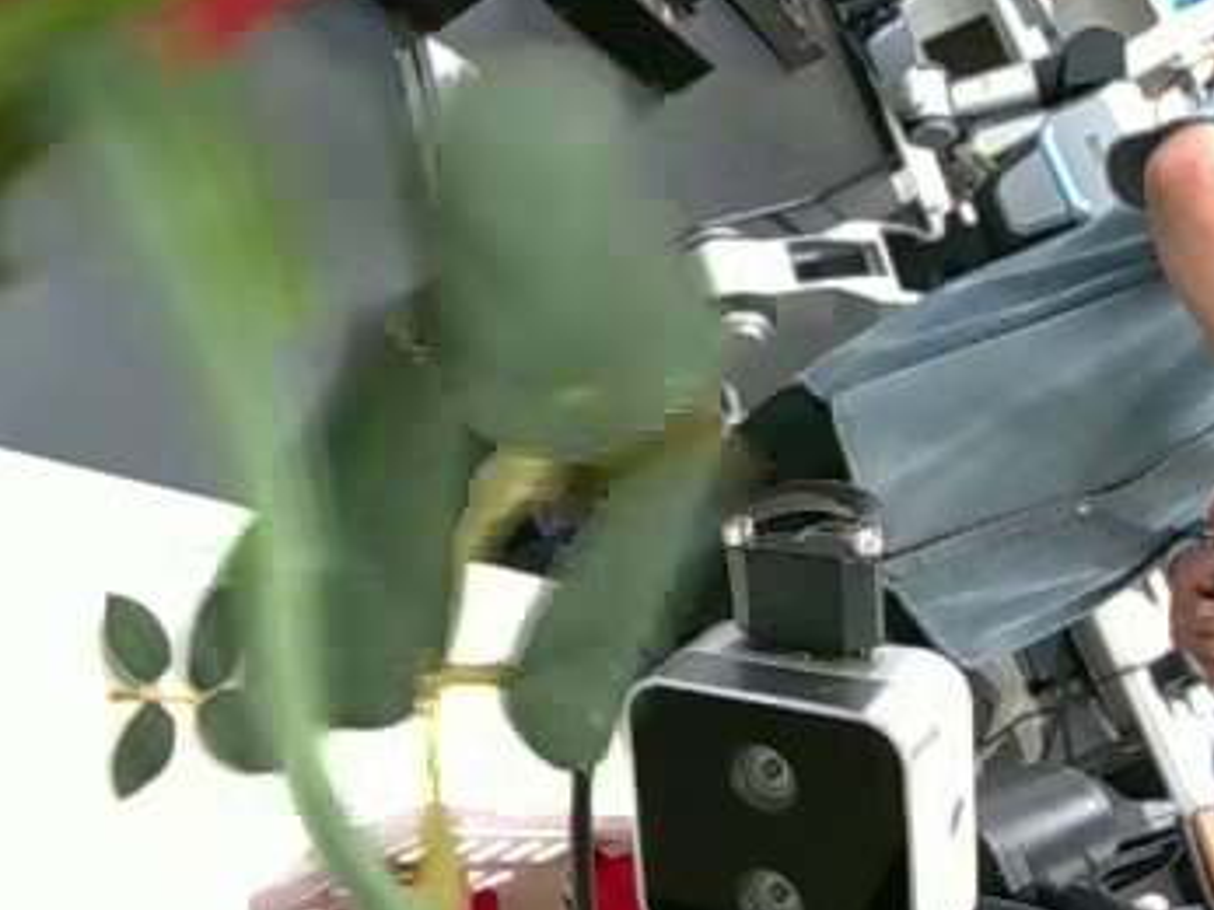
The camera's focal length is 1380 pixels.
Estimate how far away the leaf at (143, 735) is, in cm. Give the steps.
Actual size: about 3.5 cm
Edge pixels: (143, 705), (143, 785)
Size in pixels = 785 - 705 = 80 px
Distance from the camera = focal length * actual size / size in pixels = 1380 * 3.5 / 80 = 60.4 cm
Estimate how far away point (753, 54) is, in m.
5.209
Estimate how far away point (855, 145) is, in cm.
596.3
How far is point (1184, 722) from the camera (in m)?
2.641
